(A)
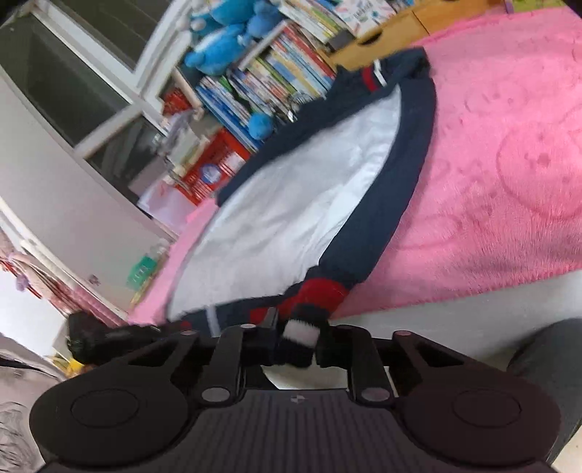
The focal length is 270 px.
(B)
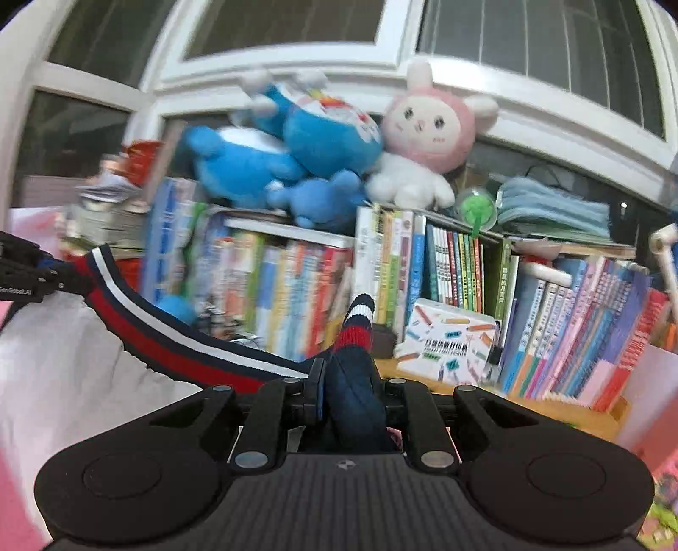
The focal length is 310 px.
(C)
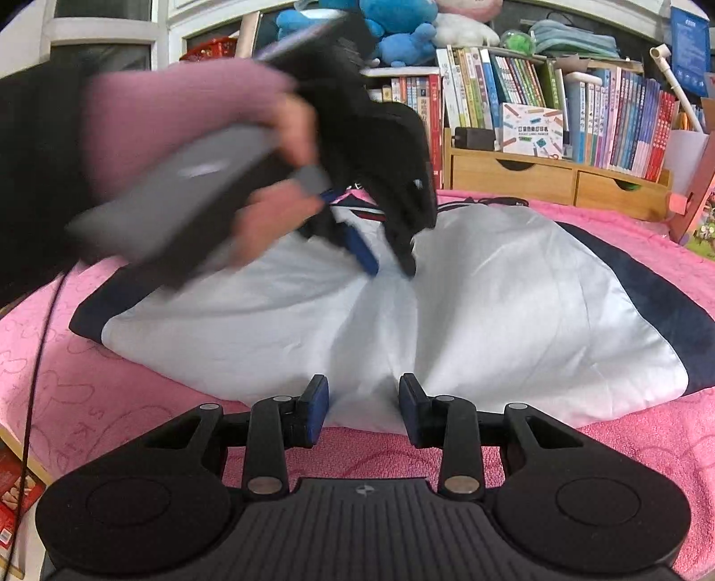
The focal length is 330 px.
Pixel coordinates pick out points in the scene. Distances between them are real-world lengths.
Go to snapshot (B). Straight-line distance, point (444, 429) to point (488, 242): 42.5 cm.
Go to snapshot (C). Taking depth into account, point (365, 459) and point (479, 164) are 54.3 cm apart.
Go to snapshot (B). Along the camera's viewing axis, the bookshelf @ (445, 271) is 46.3 cm out.
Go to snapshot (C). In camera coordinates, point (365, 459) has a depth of 15.5 cm.
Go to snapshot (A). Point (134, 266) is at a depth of 81.5 cm.
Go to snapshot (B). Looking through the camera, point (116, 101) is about 58.8 cm away.
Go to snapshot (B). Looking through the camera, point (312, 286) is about 48.0 cm away.
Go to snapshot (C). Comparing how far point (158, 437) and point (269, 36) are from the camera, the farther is point (269, 36).
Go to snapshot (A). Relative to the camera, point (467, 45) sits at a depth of 28.8 cm.
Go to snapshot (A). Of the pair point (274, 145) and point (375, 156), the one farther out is point (274, 145).
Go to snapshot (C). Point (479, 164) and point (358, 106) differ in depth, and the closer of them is point (358, 106).
